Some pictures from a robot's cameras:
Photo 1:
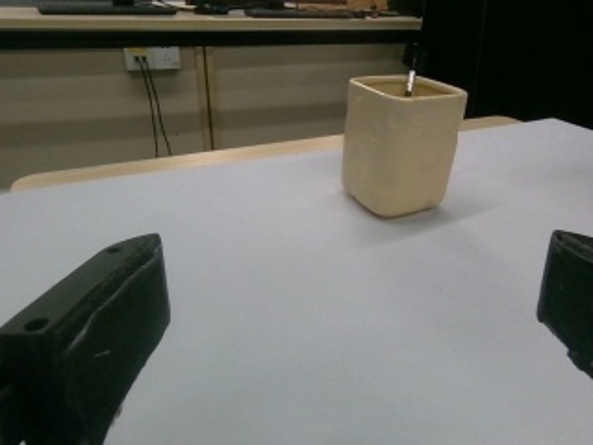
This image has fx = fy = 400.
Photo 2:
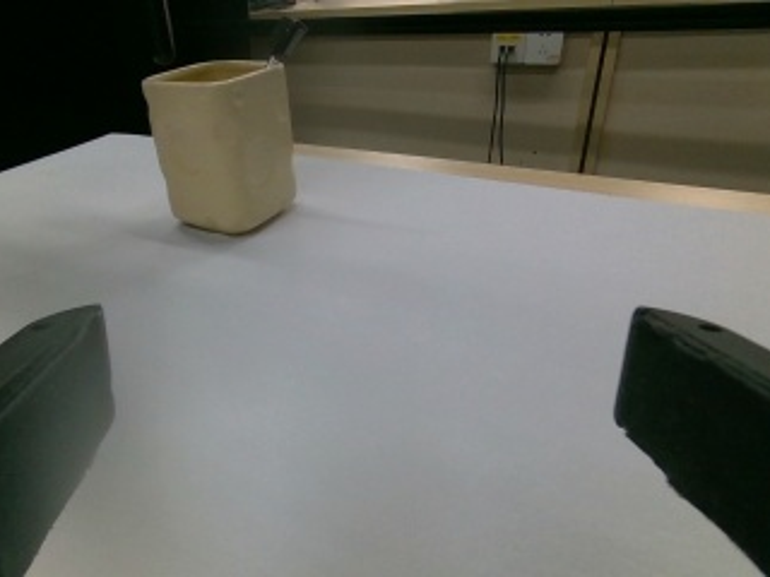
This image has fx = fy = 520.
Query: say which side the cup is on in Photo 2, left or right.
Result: Left.
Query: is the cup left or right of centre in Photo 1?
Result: Right.
